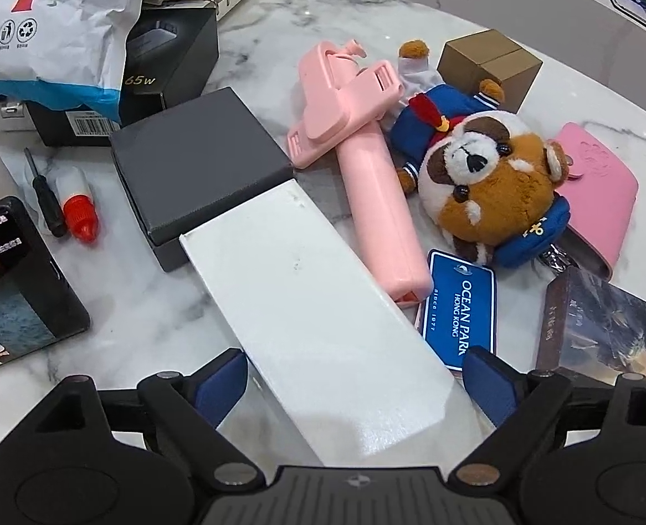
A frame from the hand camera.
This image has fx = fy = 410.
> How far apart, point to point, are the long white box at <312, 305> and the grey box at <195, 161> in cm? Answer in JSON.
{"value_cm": 8.1}
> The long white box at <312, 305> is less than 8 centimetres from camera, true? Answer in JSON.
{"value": false}
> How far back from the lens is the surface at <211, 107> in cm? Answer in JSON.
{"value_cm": 18.7}
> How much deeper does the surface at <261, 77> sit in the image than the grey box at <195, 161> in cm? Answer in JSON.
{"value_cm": 8.5}
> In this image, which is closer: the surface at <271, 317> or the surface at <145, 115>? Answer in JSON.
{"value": "surface at <271, 317>"}
